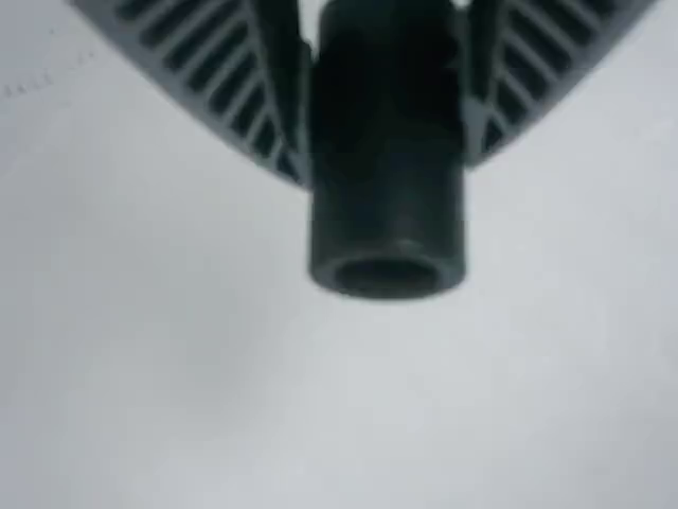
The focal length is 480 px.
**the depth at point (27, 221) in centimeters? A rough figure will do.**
18 centimetres

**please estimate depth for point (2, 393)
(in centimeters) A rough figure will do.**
19 centimetres

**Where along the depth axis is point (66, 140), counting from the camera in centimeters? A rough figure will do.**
18 centimetres

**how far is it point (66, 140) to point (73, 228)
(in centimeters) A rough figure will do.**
3 centimetres

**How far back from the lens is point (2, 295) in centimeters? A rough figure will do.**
19 centimetres

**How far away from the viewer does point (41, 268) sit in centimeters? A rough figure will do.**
19 centimetres

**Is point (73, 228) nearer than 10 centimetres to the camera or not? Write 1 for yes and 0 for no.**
0

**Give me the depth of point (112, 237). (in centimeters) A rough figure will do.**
19 centimetres

